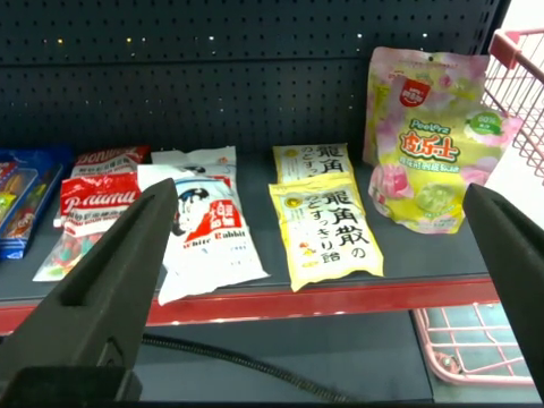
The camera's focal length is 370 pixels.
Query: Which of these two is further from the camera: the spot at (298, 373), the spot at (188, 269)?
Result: The more distant is the spot at (298, 373).
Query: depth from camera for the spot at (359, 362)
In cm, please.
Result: 74.2 cm, roughly.
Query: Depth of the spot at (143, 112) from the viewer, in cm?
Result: Maybe 60.4 cm.
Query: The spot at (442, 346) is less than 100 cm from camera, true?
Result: yes
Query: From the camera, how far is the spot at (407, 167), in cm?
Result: Approximately 48.1 cm.
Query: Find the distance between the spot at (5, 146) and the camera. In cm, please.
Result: About 64.7 cm.
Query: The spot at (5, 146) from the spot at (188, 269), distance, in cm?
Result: 42.8 cm
